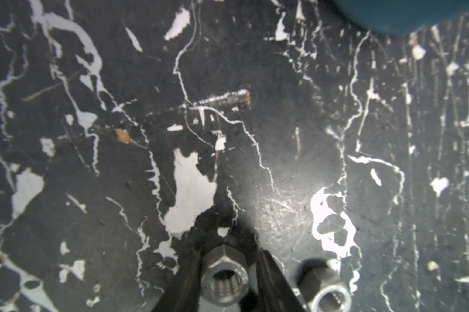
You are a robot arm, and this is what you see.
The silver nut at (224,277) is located 0.8 cm from the end effector's fingertips.
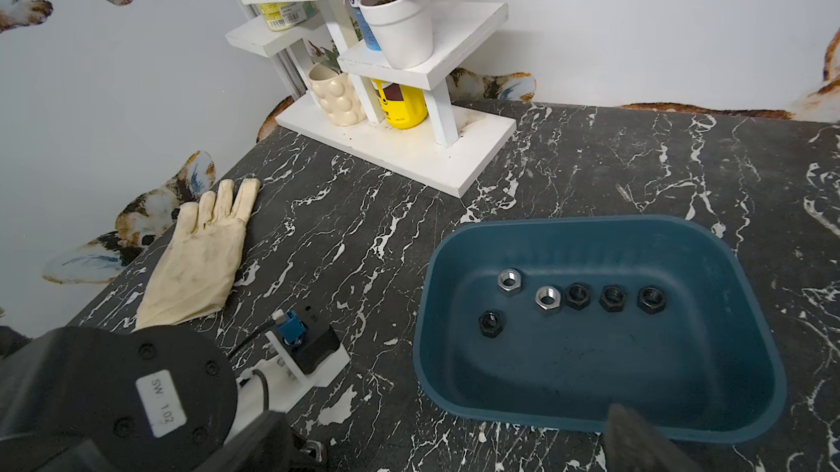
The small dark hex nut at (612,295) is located 27.5 cm from the end effector's fingertips.
